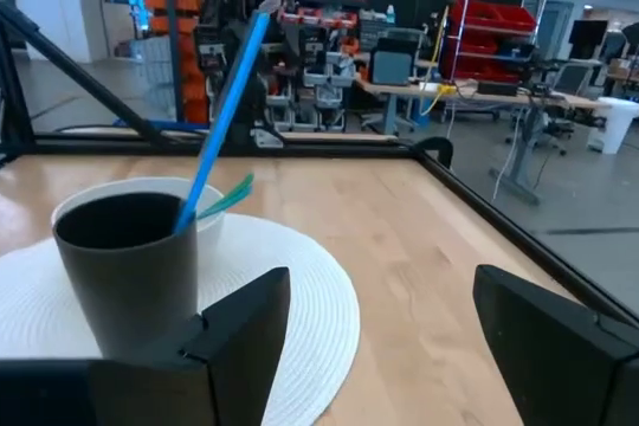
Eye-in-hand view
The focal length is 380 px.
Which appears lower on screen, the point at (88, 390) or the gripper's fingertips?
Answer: In the 2D image, the point at (88, 390) appears lower than the gripper's fingertips.
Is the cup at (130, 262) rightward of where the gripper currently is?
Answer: No
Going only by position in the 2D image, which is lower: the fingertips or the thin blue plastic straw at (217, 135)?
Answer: The fingertips are lower in the 2D image.
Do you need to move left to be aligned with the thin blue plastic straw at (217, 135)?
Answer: Yes
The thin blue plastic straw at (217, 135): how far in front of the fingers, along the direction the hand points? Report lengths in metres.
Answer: 0.140 metres from the fingertips.
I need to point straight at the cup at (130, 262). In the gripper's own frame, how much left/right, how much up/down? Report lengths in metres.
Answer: You'd move 0.128 metres to the left and 0.043 metres down.
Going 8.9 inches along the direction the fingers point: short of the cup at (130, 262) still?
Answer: No
